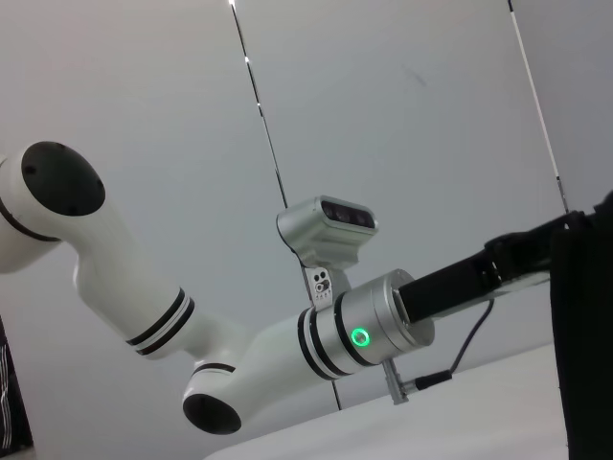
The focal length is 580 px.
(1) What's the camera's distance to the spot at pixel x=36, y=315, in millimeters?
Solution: approx. 779 mm
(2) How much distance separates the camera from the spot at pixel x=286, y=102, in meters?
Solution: approx. 0.830 m
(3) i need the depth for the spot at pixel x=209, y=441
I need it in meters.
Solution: approx. 0.791 m
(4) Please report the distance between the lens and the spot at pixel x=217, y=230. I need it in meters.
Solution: approx. 0.810 m
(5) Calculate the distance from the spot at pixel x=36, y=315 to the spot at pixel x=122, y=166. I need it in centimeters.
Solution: approx. 22.9 cm
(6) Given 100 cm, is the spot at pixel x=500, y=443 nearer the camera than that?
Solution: yes
